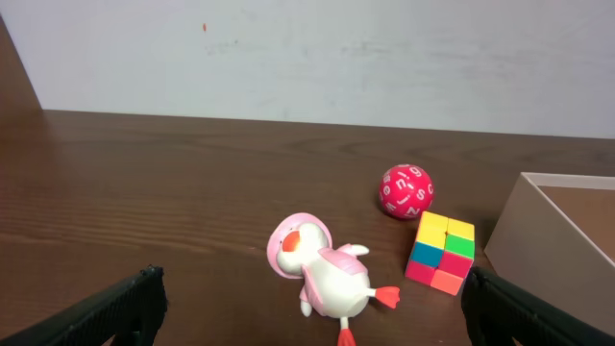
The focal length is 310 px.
If this image is rotated 90 degrees counterclockwise, would the red toy end up below or above the gripper?

above

Seen from the wrist camera, if a straight sideways move brings the gripper against the red toy, which side of the red toy, left or right, stays untouched?

right

In the camera image, if the gripper moves a little to the right, is it moving toward or away from the colour cube near x=440, y=260?

toward

If this image were mirrored left-to-right, would the duck then be to the right or left of the colour cube near x=440, y=260?

right

